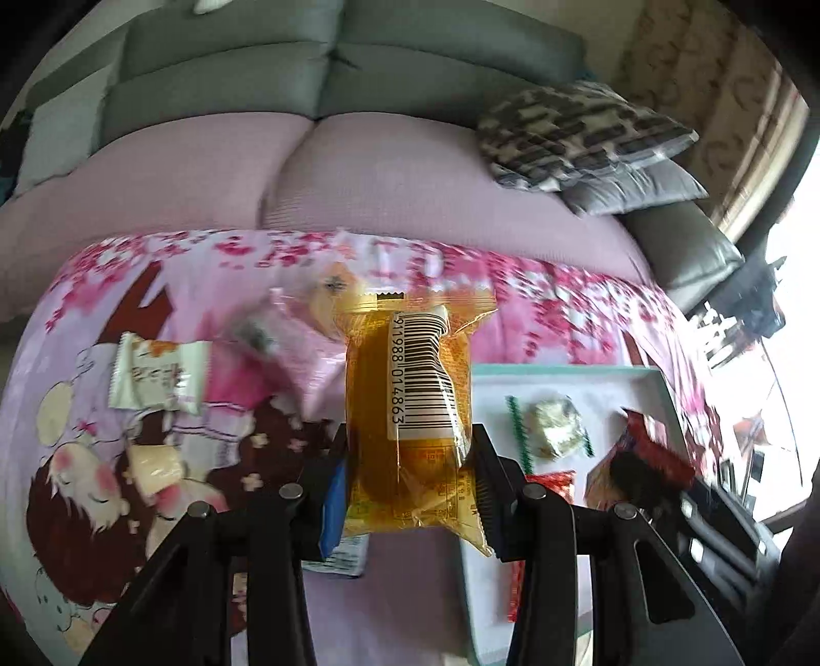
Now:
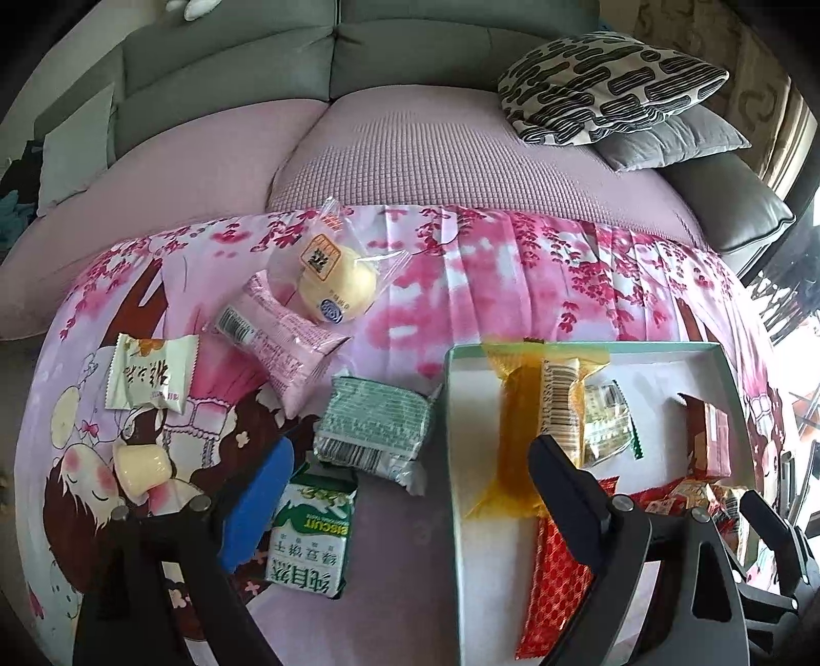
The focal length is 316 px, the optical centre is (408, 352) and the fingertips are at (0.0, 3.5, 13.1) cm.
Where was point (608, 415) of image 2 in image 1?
[565, 422]
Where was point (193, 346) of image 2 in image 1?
[206, 351]
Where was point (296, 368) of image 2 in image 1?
[319, 377]
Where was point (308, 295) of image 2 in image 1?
[322, 314]
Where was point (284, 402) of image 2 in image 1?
[303, 407]
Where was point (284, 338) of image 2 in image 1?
[308, 351]
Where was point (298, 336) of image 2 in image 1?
[321, 350]
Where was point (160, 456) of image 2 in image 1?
[175, 457]
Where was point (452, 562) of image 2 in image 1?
[457, 541]
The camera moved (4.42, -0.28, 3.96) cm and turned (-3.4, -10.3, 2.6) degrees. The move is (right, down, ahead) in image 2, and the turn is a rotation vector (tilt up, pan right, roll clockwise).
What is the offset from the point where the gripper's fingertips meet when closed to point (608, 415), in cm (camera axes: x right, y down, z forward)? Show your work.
In image 1: (565, 422)
Lens distortion: too large to triangulate
Estimated depth: about 17.2 cm
Right of the camera: about 13.0 cm
Down from the camera: about 4.1 cm
From the fingertips = (right, down, depth) - fingertips = (13.0, 4.1, 17.2) - (0.0, 3.5, 13.1) = (13.0, 0.6, 4.1) cm
Would closing now pinch that exact spot? no
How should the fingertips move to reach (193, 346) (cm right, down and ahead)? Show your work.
In image 1: (206, 351)
Lens distortion: too large to triangulate
Estimated depth: about 20.2 cm
Right of the camera: about -16.6 cm
Down from the camera: about -0.5 cm
From the fingertips = (right, down, depth) - fingertips = (-16.6, -0.5, 20.2) - (0.0, 3.5, 13.1) = (-16.6, -4.0, 7.1) cm
Would closing now pinch that exact spot? no
